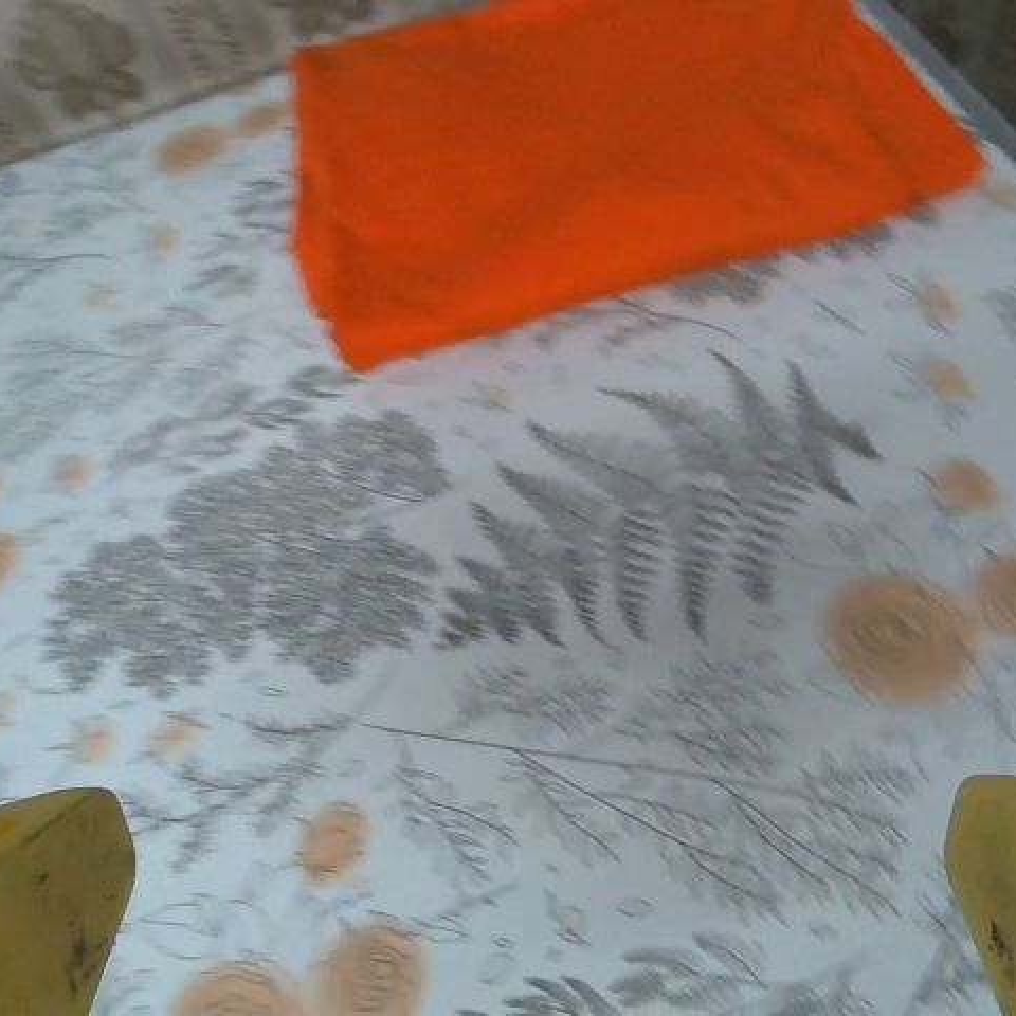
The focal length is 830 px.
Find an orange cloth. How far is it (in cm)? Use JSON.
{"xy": [515, 159], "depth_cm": 34.7}
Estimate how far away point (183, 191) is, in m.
0.411
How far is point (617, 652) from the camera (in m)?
0.253
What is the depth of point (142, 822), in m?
0.252
